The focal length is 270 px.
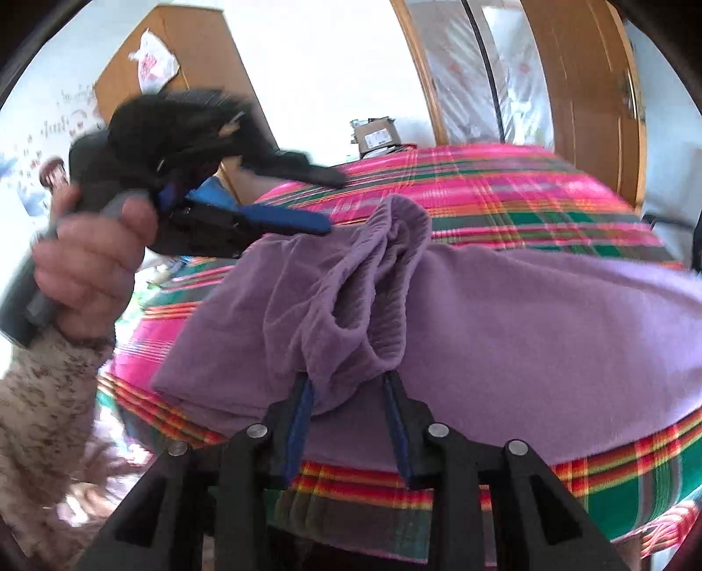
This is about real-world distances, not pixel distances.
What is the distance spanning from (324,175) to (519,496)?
16.2 centimetres

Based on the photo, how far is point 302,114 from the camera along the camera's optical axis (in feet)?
4.203

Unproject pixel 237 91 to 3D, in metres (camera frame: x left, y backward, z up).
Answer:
(0.634, -1.064, 1.242)

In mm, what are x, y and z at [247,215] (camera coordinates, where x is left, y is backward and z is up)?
(67, -162, 61)

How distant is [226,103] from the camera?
92 millimetres

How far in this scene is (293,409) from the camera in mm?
87

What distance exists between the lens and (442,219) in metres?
0.291

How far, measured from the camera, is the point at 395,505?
0.345ft

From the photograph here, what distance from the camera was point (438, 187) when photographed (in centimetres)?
36.8

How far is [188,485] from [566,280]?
0.707 feet

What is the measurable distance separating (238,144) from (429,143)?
1.497 m

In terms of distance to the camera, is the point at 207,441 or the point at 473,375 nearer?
the point at 473,375

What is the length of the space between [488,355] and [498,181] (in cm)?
34.0

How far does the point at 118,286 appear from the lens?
0.353 feet

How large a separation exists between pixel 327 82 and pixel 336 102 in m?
0.145

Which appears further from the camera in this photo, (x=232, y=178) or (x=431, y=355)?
(x=232, y=178)

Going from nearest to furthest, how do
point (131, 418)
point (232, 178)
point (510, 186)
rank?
1. point (131, 418)
2. point (510, 186)
3. point (232, 178)

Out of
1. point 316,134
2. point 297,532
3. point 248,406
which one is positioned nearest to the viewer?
point 297,532

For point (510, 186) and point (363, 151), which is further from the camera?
point (363, 151)

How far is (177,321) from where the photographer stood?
31.8 centimetres

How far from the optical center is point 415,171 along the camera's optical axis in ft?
1.515

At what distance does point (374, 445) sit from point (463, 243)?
0.681 feet

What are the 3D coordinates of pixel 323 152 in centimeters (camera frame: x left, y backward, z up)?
(15.2, -143.7, 95.1)
